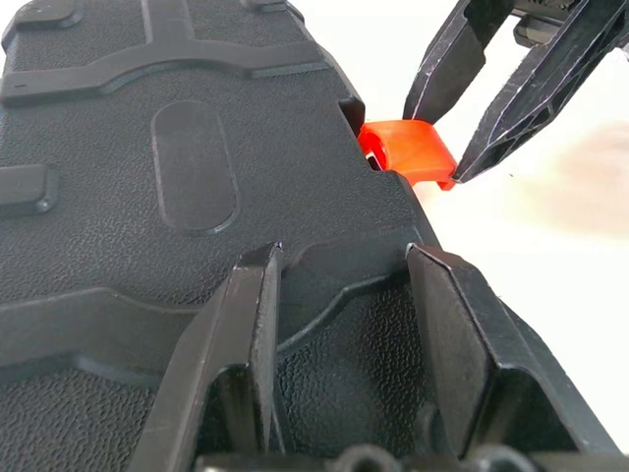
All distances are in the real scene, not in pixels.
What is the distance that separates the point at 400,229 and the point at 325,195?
0.03m

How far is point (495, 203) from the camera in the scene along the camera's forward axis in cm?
17.8

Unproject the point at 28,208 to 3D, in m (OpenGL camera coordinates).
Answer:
(-0.075, 0.008, -0.101)

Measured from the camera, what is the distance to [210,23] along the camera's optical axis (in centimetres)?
15.7

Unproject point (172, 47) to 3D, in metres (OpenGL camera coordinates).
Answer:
(-0.055, 0.075, -0.149)

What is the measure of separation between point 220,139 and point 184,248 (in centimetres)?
3.7

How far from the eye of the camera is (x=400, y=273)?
107 mm

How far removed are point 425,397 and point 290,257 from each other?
49 millimetres

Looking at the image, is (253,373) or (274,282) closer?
(253,373)

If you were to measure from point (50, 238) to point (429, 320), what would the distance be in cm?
10.0

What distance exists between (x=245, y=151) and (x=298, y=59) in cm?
5.1

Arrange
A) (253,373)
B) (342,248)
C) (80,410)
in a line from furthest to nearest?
(342,248), (80,410), (253,373)

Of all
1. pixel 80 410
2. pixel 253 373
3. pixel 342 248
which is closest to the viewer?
pixel 253 373

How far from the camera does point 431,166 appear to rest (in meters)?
0.14

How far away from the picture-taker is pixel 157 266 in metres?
0.10

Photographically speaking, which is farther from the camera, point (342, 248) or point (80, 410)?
point (342, 248)

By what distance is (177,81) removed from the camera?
142 mm

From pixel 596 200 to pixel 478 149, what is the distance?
94 mm

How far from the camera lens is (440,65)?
6.05 inches

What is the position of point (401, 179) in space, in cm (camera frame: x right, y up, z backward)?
(2.9, 2.0, -13.0)

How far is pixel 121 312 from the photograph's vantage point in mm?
93

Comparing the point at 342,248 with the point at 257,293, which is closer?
the point at 257,293

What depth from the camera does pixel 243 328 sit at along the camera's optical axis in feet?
0.22
